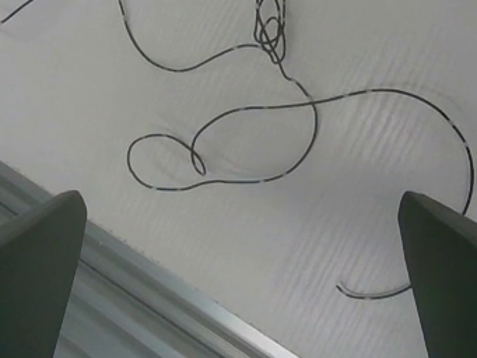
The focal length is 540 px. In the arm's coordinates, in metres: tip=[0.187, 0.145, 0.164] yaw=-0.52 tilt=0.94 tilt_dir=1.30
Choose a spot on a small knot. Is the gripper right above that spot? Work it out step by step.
Small knot: pixel (272, 30)
Where the gripper would land: (336, 179)
Offset right in the picture ≈ -0.036 m
Offset up in the picture ≈ 0.085 m
Picture right, in the arm's axes = (cos(yaw), sin(yaw)) = (cos(-0.52), sin(-0.52)) = (0.868, -0.497)
Picture up, in the arm's axes = (-sin(yaw), cos(yaw)) = (0.497, 0.868)
Move = offset right · picture right + offset up · picture up = -0.036 · (0.868, -0.497) + 0.085 · (0.497, 0.868) = (0.011, 0.092) m
New position = tip + move = (0.187, 0.145) + (0.011, 0.092) = (0.198, 0.237) m
Length of the move = √(0.011² + 0.092²) = 0.093 m
Lined up (within 0.02 m)? 0.093 ≥ 0.02, so no
